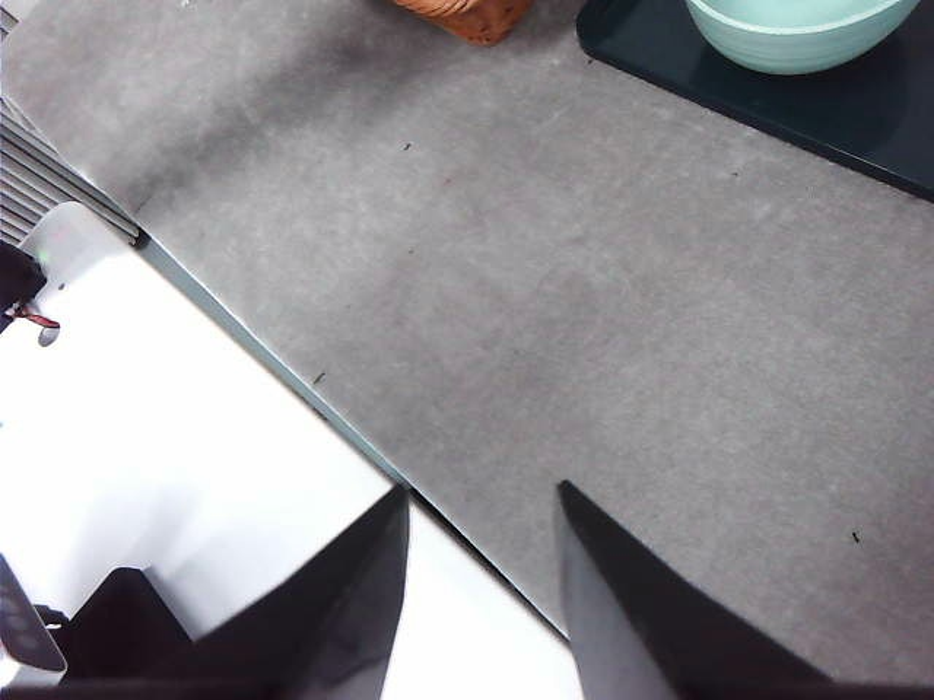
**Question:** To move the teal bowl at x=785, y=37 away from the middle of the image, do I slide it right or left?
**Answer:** right

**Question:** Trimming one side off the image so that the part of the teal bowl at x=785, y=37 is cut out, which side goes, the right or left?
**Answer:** right

